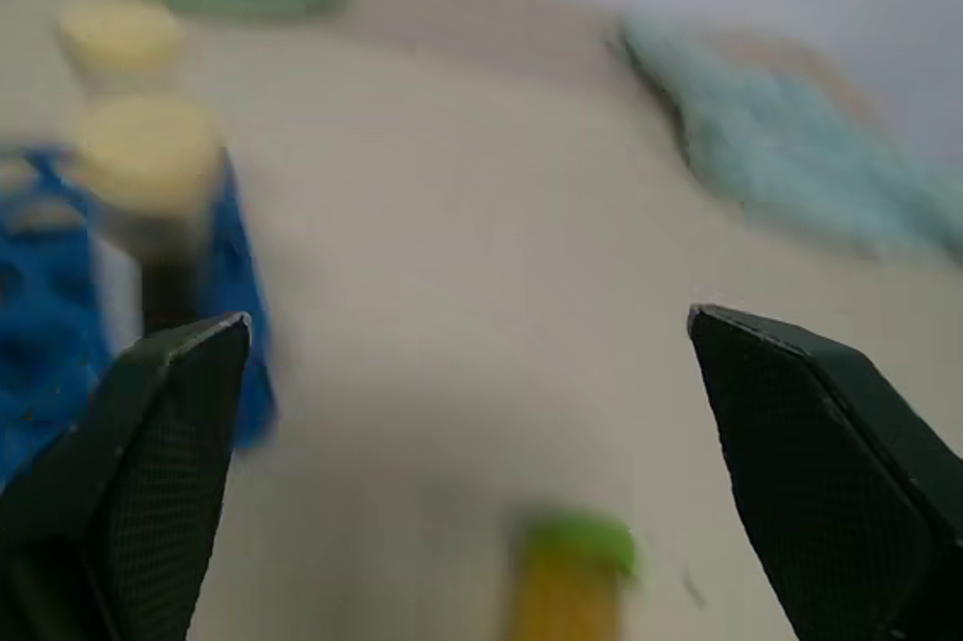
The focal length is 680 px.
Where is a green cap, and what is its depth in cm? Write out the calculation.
Pixel: (589, 539)
Endpoints: (528, 527), (635, 551)
Apparent size = √((635 − 528)² + (551 − 527)²) = 110 px
Actual size ≈ 3.2 cm
Distance from the camera = focal length × actual size / apparent size = 680 × 3.2 / 110 = 19.8 cm
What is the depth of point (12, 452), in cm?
19.4
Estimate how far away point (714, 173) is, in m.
0.394
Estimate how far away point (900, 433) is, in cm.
6.4
